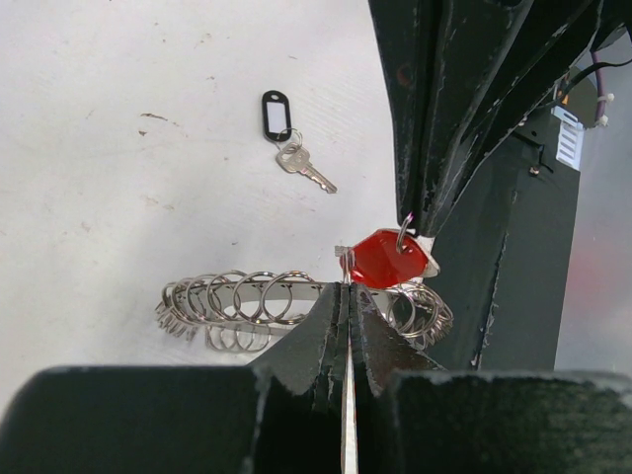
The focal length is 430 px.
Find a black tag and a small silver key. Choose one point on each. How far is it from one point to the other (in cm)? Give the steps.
Black tag: pixel (274, 99), depth ~ 33.9 cm
Small silver key: pixel (294, 157), depth ~ 32.9 cm
Gap across the image ~ 5.1 cm
Depth gap = 33.9 - 32.9 = 1.0 cm
Total distance = sqrt(gap across the image**2 + depth gap**2) = sqrt(5.1**2 + 1.0**2) = 5.2 cm
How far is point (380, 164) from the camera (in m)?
0.352
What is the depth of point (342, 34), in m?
0.385
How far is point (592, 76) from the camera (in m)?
0.485
